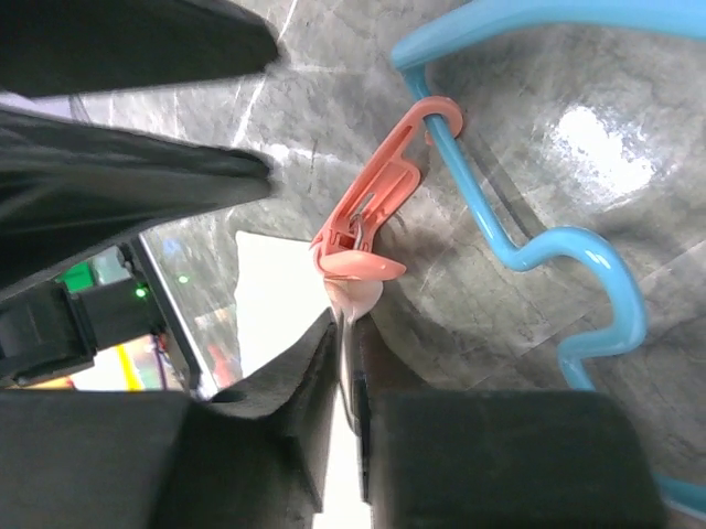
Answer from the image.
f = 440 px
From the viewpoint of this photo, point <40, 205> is 8.3 centimetres away.
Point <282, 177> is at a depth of 17.9 centimetres.
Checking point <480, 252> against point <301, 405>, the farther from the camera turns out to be point <480, 252>.
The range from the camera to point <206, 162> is 7.6 centimetres.
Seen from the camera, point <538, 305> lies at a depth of 10.2 centimetres.
